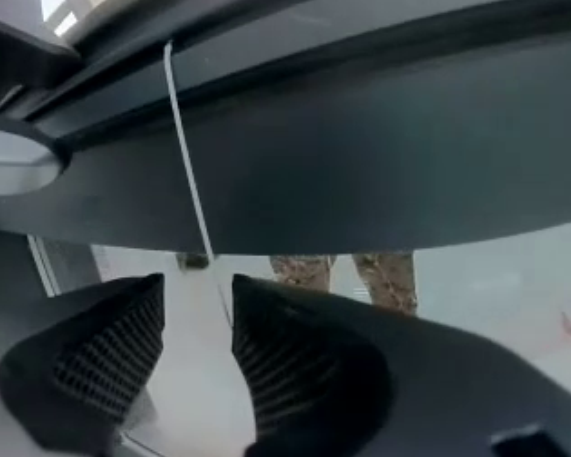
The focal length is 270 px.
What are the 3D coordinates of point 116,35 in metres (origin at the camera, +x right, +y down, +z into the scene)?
(-0.072, -0.084, 0.085)

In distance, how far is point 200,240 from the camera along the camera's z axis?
0.128m

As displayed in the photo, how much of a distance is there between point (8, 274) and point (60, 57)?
0.428 m

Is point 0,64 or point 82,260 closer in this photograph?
point 0,64

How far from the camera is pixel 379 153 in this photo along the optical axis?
9.2 cm

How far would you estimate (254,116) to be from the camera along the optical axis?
96mm

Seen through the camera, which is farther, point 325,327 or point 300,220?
point 300,220

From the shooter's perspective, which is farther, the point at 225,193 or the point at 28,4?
the point at 28,4

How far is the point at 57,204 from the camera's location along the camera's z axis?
0.156 m

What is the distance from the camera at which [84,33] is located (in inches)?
3.33

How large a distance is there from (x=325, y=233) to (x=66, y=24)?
597mm

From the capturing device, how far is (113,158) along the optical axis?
0.401 feet

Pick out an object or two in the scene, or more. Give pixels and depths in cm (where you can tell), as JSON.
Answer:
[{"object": "thin white pull cord", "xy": [187, 165]}, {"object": "bar", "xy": [455, 93], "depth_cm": 7.8}]

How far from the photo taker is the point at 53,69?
0.086 m

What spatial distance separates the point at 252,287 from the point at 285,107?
6.5 centimetres

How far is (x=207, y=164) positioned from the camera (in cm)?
10.9

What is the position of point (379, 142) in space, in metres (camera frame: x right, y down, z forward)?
(0.032, -0.027, 0.090)

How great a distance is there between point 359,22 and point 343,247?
0.255ft
